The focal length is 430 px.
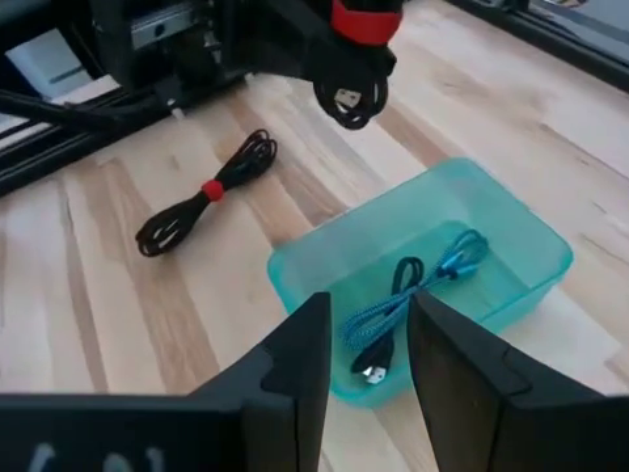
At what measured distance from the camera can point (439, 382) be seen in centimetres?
7.9

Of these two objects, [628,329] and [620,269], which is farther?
[620,269]

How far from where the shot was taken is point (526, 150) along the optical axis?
417mm

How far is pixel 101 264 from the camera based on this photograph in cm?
44.4

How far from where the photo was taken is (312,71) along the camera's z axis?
216 millimetres

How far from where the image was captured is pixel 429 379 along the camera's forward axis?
0.085 m

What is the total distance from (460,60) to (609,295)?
0.341 m

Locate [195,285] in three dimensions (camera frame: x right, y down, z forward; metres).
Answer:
(-0.112, 0.046, 0.402)

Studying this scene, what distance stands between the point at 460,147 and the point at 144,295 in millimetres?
351

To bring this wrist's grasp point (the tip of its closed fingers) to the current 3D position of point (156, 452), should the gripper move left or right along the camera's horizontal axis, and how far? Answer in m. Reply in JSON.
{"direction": "left", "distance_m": 0.027}

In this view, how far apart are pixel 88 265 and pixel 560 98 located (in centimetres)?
53.5

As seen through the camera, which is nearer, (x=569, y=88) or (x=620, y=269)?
(x=620, y=269)

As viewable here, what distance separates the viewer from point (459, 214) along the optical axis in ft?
1.251

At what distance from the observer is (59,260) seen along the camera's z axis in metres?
0.459

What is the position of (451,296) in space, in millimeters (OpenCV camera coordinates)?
(112, 50, 341)

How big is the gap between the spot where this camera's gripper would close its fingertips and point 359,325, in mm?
219

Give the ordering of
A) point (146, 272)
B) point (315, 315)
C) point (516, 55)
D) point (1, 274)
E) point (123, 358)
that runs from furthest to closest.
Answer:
point (516, 55)
point (1, 274)
point (146, 272)
point (123, 358)
point (315, 315)

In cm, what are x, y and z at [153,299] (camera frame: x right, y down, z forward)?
(-15.1, 6.0, 40.2)

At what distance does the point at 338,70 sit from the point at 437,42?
0.416 metres

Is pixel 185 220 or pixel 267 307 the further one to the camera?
pixel 185 220

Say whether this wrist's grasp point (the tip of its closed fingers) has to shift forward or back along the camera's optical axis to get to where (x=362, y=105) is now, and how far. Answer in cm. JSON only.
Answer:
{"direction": "forward", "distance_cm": 11.6}

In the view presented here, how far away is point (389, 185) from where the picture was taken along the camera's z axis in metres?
0.425

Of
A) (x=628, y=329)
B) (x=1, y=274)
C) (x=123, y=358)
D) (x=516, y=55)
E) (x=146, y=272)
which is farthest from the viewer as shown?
(x=516, y=55)

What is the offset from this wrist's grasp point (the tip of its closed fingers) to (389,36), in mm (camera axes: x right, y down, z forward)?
(22, -115, 92)

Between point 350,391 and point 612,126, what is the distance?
1.209 ft

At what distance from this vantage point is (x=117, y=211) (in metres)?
0.487

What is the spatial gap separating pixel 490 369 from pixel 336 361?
0.908 feet
